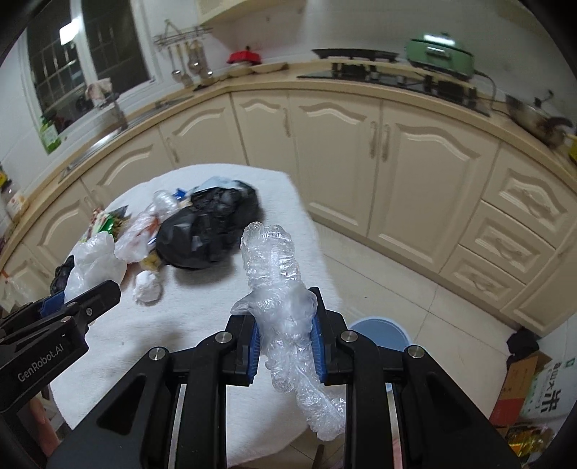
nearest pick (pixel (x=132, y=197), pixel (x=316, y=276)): pixel (x=316, y=276)
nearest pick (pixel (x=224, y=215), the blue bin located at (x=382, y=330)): pixel (x=224, y=215)
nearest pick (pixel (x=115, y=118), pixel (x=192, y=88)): pixel (x=115, y=118)
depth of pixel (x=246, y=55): 116cm
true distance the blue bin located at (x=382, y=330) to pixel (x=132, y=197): 79cm
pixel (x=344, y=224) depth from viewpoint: 107cm
